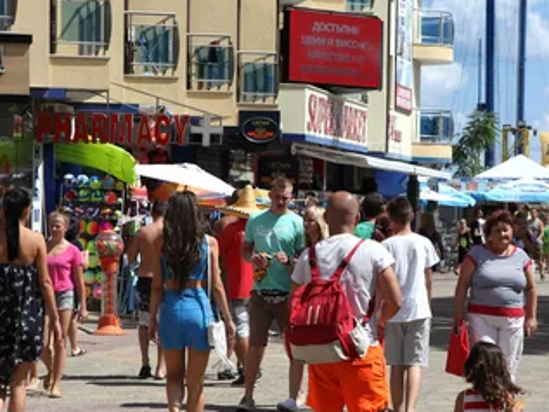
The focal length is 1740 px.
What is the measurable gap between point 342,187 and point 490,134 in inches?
1111

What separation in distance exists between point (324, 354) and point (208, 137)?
2330cm

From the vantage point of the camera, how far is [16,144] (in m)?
28.0

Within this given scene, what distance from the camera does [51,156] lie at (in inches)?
1128

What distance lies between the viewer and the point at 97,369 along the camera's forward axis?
18004 mm

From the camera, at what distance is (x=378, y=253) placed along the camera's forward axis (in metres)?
9.13

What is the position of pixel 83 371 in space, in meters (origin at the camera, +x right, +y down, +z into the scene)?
(-1.94, 1.69, 17.80)

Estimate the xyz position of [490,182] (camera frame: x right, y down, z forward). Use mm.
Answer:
(6006, -651, 48227)

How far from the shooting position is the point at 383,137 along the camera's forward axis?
53.6m

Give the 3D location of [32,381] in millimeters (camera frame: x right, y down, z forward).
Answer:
(-2152, 1561, 15500)

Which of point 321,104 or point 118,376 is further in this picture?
point 321,104

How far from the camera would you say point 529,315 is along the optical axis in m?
12.1

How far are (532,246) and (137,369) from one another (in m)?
9.44

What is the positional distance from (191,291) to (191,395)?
671mm

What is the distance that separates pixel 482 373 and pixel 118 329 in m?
15.5

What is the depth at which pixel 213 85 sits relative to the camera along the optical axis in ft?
118

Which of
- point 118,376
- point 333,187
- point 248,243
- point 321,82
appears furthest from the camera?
point 333,187

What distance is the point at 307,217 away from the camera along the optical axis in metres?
13.2

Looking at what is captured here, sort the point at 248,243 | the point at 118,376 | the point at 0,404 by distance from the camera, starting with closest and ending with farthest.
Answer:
the point at 0,404 → the point at 248,243 → the point at 118,376

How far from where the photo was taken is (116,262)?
23.6 meters

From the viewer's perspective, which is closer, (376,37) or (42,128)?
(42,128)

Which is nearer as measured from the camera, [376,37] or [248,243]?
[248,243]

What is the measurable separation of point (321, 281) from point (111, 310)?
1473 cm
